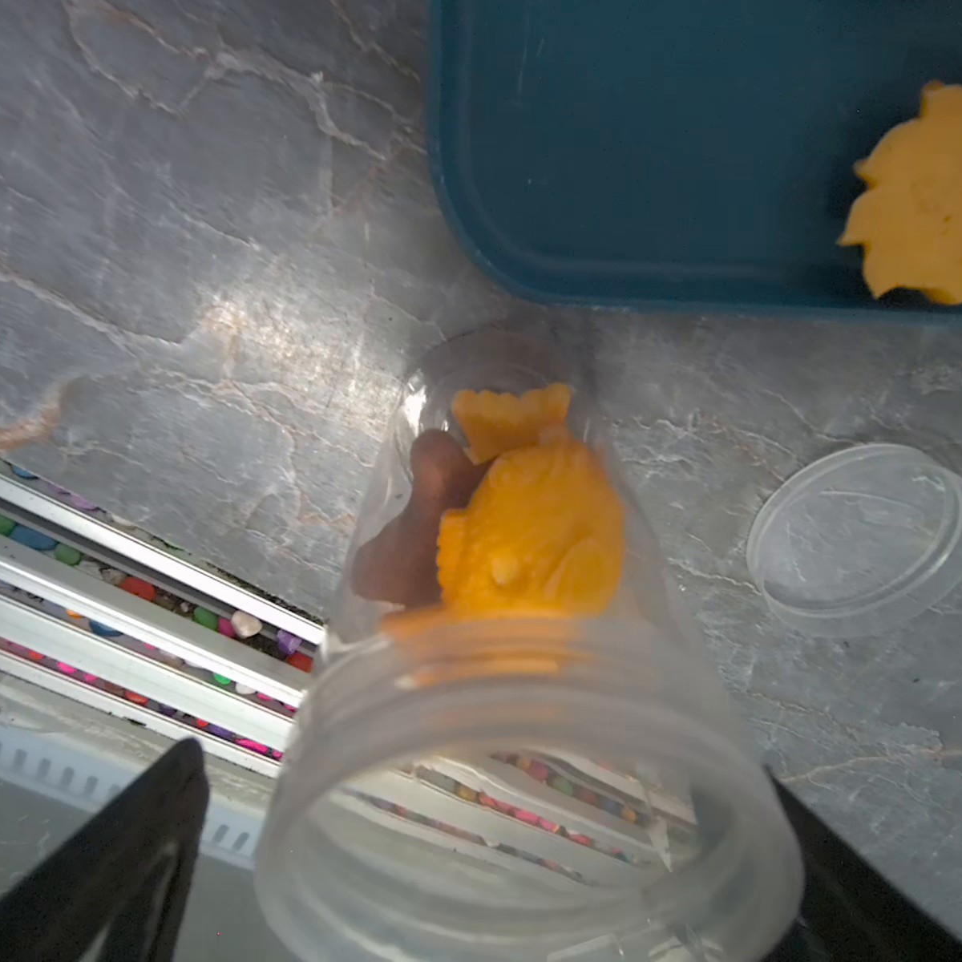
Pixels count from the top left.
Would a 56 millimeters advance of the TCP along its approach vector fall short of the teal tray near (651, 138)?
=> yes
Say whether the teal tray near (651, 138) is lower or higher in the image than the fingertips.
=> higher
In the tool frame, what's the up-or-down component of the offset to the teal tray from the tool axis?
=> up by 96 millimeters
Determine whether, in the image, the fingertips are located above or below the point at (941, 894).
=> above
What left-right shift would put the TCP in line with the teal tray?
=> right by 47 millimeters
